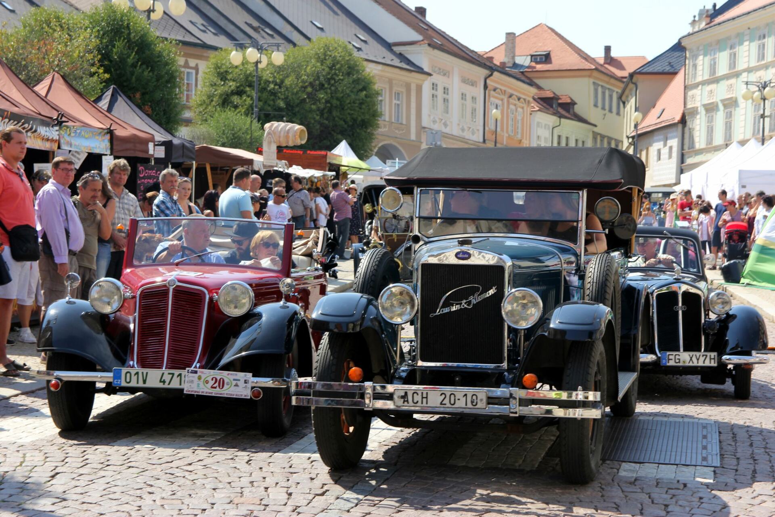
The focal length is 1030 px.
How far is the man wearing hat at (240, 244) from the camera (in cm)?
782.8
